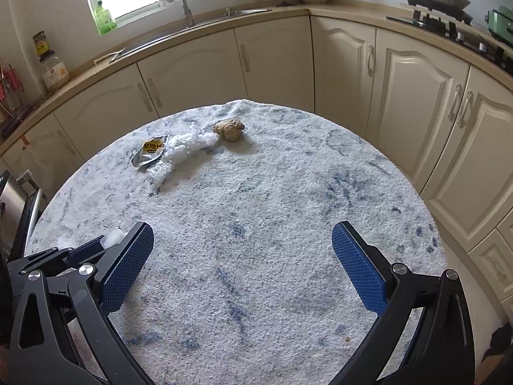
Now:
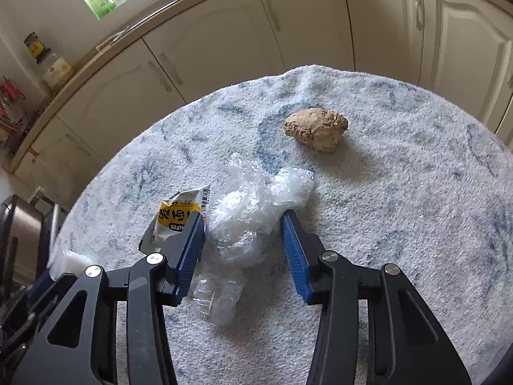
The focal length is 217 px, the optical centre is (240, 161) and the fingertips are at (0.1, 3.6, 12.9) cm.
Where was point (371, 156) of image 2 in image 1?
[255, 143]
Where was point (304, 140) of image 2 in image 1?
[220, 134]
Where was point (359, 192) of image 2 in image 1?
[243, 157]
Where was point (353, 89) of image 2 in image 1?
[260, 113]
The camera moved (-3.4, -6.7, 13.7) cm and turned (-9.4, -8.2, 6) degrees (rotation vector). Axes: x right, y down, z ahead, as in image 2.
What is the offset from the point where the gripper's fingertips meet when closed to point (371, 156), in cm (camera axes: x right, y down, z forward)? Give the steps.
Match in image 1: (255, 143)
Lens distortion: too large to triangulate
Estimated depth ≈ 12.5 cm
Right of the camera ≈ 8.7 cm
Down from the camera ≈ -0.3 cm
Offset = (right, down, depth) - fingertips = (8.7, -0.3, 12.5) - (0.1, 3.6, 12.9) = (8.6, -3.9, -0.4) cm
Is that point where the fingertips would close? no
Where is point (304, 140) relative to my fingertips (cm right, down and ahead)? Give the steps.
Match in image 1: (220, 134)
Lens distortion: small
Corrected for the turn = (220, 134) rotated by (9.4, 8.2, -6) degrees = (246, 98)
Disparity in x = 246 - 304 = -58 px
Pixels from centre = 246 - 240 = 6 px
Depth = (focal length * move right - pixels from centre * move ahead) / disparity = (217 * (-3.4) - 6 * 13.7) / (-58) = (-737.8 - 82.2) / (-58) = -820 / (-58) = 14.1 cm
Right of the camera = (x - centre x) * depth / focal length = (304 - 240) * 14.1 / 217 = 4.2 cm
Down from the camera = (y - centre y) * depth / focal length = (140 - 161) * 14.1 / 217 = -1.4 cm
Offset = (right, down, depth) - fingertips = (4.2, -1.4, 14.1) - (0.1, 3.6, 12.9) = (4.1, -5.0, 1.2) cm
Is that point where the fingertips would close? no
